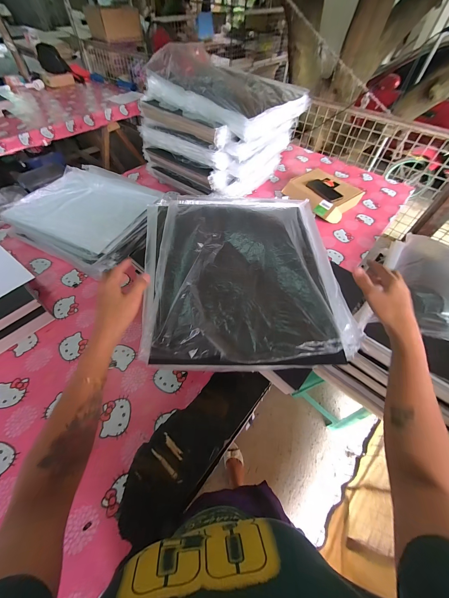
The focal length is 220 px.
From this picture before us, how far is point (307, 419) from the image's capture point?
138.4 cm

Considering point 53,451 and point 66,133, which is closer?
point 53,451

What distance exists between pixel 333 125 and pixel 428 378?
1.61 m

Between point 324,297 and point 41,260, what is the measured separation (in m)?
0.99

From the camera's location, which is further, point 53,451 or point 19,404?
point 19,404

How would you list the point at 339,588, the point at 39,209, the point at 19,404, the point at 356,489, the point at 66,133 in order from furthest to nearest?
the point at 66,133, the point at 356,489, the point at 39,209, the point at 19,404, the point at 339,588

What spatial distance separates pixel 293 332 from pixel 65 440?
40.4 cm

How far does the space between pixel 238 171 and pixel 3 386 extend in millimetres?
1047

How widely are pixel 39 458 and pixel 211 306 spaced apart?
35.0 centimetres

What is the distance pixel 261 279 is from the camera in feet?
1.78

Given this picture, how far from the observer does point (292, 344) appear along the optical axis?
1.433 feet

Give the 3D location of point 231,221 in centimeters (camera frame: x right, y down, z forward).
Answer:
(1.9, -22.1, 63.6)

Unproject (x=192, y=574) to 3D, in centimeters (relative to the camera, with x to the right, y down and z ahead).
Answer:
(-3.1, 26.5, 21.5)

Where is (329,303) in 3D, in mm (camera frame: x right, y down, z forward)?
(232, 10, 495)

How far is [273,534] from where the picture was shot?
248mm

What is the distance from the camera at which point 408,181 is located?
1.29 m

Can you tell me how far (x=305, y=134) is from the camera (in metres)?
1.48

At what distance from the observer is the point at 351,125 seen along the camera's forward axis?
131.2 centimetres

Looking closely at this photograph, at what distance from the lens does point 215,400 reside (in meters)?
0.58

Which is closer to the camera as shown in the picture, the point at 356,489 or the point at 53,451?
the point at 53,451

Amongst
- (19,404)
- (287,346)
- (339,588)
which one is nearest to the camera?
(339,588)

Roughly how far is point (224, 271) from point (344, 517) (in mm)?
1210

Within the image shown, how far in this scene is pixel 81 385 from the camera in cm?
32.8
